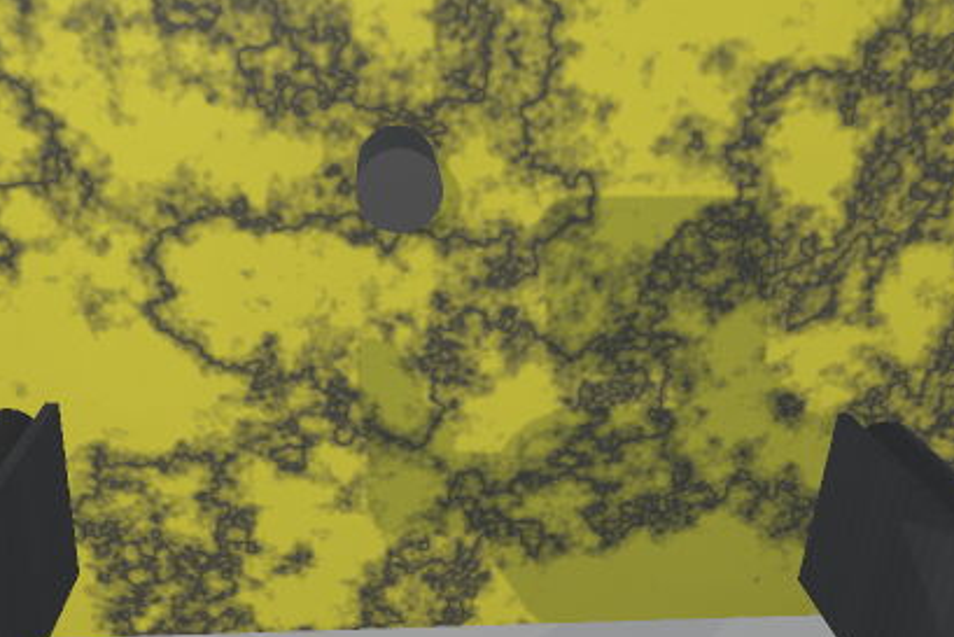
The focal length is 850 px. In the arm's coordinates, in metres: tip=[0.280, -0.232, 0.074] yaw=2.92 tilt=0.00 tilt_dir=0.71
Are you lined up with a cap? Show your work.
Cap: at (397, 180)
Going straight down, the gripper lands at: (407, 198)
Offset right in the image ≈ -0.002 m
Offset up in the image ≈ 0.005 m
Image right, in the arm's axes = (cos(yaw), sin(yaw)) = (cos(2.92), sin(2.92)) = (-0.976, 0.220)
Image up, in the arm's axes = (-sin(yaw), cos(yaw)) = (-0.220, -0.976)
Move = offset right × image right + offset up × image up = -0.002 × (-0.976, 0.220) + 0.005 × (-0.220, -0.976) = (0.001, -0.005) m
Goal = tip + move = (0.280, -0.232) + (0.001, -0.005) = (0.281, -0.237) m
Length of the move = √(0.001² + (-0.005)²) = 0.005 m
Lined up (within 0.02 m)? 0.005 < 0.02, so yes
